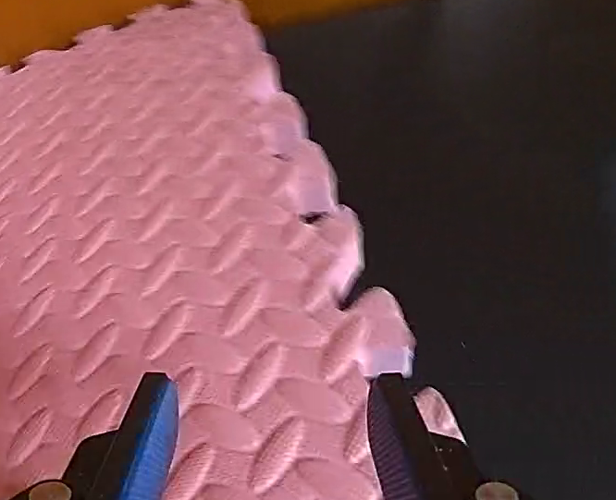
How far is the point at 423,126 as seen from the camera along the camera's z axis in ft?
0.941

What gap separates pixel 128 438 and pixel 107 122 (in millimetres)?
266

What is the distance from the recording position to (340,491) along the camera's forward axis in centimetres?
17.3

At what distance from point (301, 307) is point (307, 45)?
0.207 metres

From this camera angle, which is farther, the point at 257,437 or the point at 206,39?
the point at 206,39

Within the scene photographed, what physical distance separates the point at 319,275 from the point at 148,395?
5.10 inches

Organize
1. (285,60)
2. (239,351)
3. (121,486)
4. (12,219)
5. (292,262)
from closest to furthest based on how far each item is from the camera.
(121,486) < (239,351) < (292,262) < (12,219) < (285,60)

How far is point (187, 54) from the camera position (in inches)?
13.82

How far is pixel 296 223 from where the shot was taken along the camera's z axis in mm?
249

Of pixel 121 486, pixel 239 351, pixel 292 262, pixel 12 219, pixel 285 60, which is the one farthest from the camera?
pixel 285 60

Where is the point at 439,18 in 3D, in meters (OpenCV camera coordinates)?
(0.095, -0.162, 0.372)

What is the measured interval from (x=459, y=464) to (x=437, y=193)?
17.9 centimetres

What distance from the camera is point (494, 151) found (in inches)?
10.86

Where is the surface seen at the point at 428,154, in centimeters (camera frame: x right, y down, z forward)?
(5.9, -4.6, 27.3)

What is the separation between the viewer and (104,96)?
33.7 centimetres

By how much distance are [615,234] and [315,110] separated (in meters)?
0.170

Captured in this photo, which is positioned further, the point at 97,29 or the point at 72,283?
the point at 97,29

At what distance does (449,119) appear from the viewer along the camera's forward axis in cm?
29.1

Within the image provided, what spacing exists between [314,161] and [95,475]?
20.8 cm

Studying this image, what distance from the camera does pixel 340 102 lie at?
1.002 ft

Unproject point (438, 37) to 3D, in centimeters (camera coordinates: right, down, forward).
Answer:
(8.8, -14.0, 35.1)

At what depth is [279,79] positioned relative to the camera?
0.328 meters

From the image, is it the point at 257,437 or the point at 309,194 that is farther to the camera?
the point at 309,194
